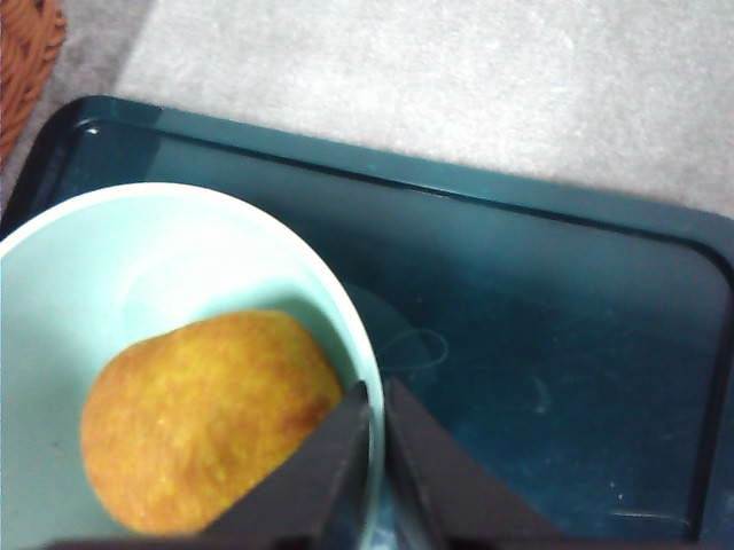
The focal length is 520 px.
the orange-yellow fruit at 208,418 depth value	0.12m
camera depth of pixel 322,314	0.14m
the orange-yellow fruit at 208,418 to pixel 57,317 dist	0.06m
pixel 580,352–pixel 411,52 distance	0.12m
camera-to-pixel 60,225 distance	0.13m
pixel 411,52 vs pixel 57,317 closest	pixel 57,317
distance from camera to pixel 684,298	0.15m
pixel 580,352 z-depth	0.16m
